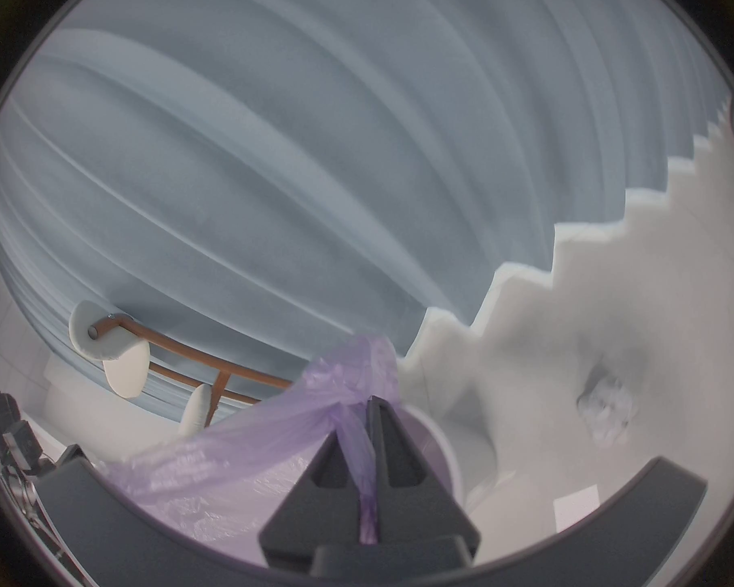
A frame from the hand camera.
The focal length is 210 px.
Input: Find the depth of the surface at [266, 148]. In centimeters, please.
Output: The surface at [266, 148] sits about 17.9 centimeters away.
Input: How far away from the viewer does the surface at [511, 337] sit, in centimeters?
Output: Around 37.2 centimeters.
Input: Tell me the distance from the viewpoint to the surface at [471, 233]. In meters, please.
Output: 0.343 meters from the camera.
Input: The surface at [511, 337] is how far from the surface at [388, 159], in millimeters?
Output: 399 millimeters
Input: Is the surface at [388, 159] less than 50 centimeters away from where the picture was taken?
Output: yes
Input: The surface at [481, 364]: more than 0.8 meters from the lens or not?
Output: no
